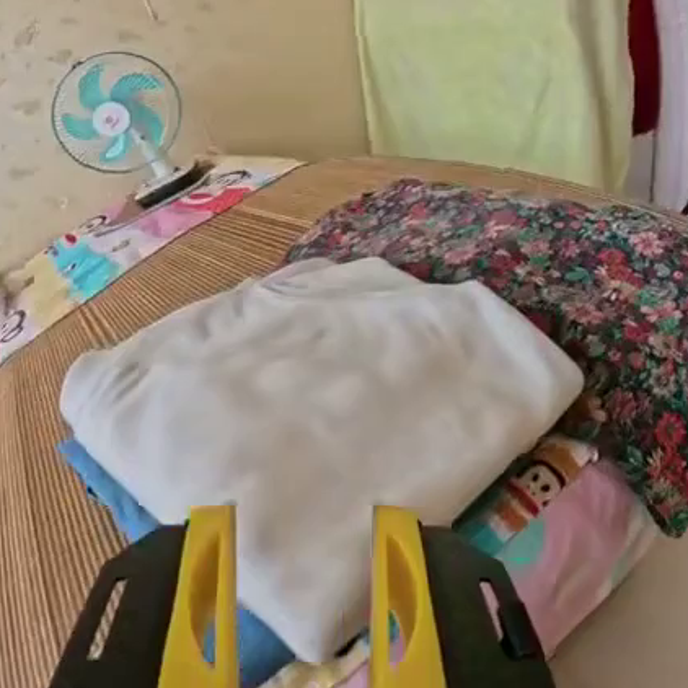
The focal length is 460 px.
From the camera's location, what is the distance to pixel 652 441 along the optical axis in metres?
0.351

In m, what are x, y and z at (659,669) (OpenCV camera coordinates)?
(0.778, 0.663, 0.748)

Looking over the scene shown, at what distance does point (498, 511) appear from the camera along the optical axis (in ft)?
1.126

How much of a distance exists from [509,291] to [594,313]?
8.9 cm

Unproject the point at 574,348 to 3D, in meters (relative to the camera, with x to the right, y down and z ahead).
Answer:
(0.216, -0.009, 0.419)

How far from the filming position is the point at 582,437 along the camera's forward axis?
0.376 metres

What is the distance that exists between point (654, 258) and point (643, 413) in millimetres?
226

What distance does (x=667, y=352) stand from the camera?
391mm

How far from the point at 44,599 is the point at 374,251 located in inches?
23.21

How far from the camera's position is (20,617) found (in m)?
0.349

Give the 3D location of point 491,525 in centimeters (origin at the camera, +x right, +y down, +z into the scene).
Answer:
(12.0, 13.6, 33.5)

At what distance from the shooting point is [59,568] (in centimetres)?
39.1

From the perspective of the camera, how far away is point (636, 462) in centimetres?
35.2

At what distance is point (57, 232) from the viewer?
1.682 metres

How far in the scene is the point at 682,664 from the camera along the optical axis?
738 millimetres
